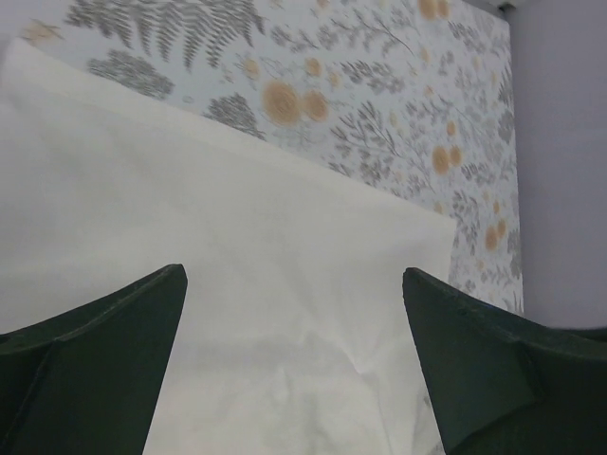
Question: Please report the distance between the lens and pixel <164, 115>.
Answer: 272 mm

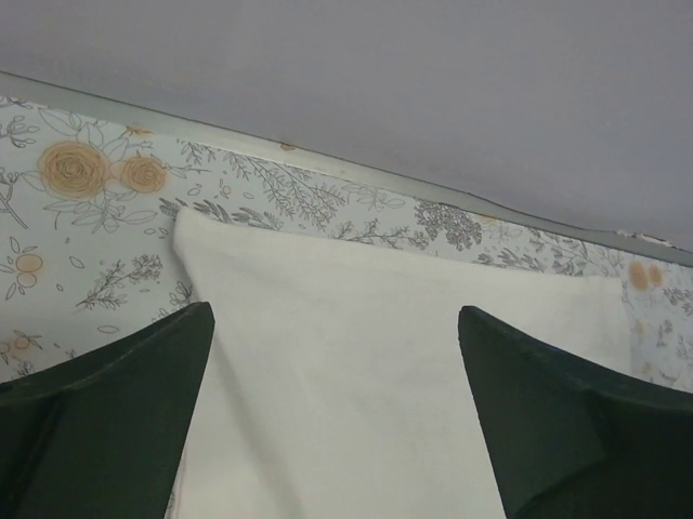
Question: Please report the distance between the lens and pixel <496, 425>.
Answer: 115 mm

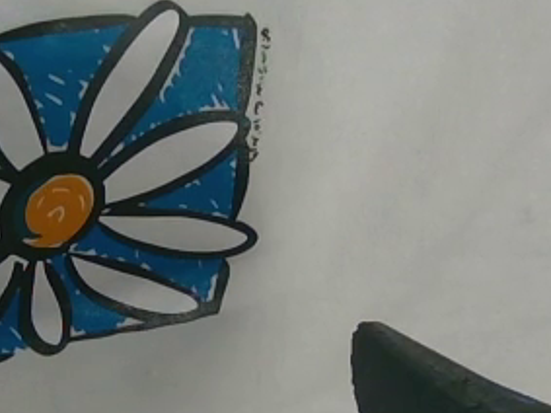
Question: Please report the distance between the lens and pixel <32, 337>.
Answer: 151 mm

